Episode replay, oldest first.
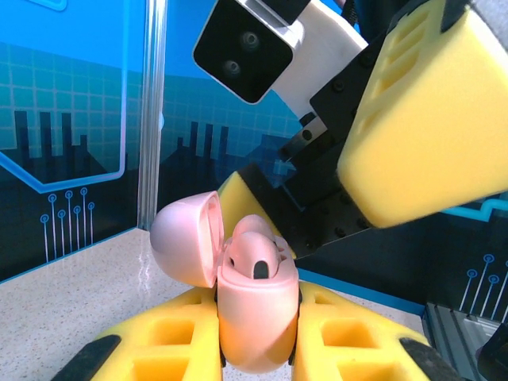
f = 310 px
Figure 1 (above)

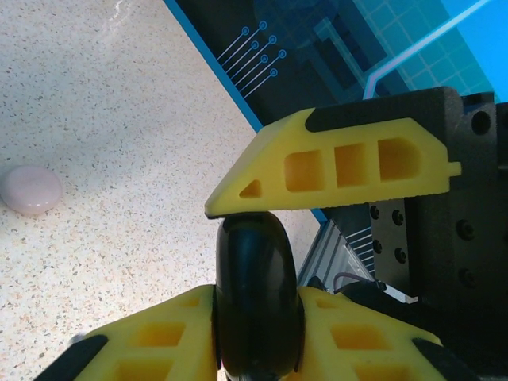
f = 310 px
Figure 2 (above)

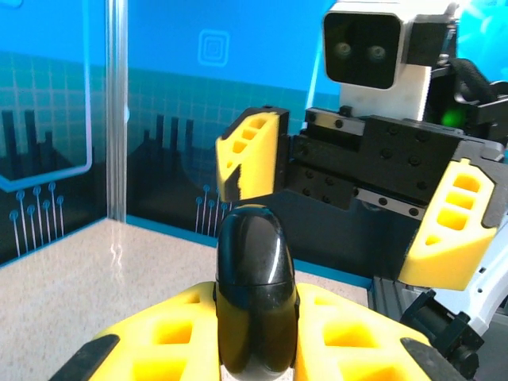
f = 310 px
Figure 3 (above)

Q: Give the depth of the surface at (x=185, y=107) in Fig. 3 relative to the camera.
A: approximately 30.7 inches
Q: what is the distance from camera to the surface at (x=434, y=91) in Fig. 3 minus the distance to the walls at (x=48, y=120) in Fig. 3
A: approximately -15.8 inches
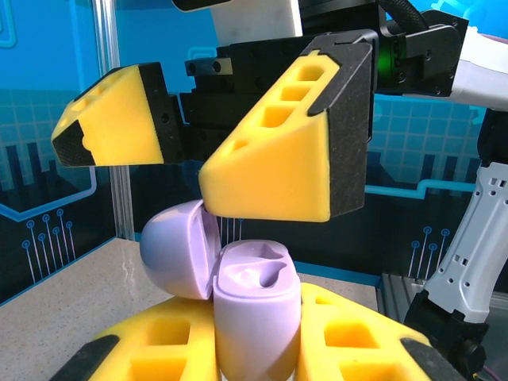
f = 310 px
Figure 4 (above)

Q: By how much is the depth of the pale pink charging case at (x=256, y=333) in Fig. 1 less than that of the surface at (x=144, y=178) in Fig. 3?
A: 31.5 inches
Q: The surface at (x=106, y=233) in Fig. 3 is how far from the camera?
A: approximately 30.8 inches
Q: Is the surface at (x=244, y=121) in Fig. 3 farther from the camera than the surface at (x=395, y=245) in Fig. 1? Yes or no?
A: no
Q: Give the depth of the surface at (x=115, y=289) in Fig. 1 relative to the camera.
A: approximately 22.1 inches
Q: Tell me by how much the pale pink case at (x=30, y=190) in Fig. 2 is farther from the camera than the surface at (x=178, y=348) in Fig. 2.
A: approximately 8.7 inches
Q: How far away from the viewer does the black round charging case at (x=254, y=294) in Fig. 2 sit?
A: approximately 2.8 inches
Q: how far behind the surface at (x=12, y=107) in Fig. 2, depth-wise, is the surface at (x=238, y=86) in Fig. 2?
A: approximately 16.3 inches
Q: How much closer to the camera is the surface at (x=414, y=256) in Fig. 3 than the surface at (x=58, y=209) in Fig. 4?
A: 23.7 inches
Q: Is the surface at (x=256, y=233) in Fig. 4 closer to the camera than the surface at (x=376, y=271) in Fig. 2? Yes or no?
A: no
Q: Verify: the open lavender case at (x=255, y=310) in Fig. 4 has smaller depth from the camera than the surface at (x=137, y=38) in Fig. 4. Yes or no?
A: yes
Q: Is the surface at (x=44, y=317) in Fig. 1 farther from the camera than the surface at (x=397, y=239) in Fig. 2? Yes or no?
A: yes
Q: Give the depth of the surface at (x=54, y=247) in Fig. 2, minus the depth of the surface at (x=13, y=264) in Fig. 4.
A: -13.4 inches
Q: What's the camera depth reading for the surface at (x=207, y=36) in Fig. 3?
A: approximately 28.2 inches
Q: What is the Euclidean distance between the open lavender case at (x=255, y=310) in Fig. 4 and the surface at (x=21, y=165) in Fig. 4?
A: approximately 29.3 inches
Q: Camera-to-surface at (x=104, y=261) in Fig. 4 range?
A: approximately 29.9 inches
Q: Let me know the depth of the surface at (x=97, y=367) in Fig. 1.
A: approximately 2.2 inches
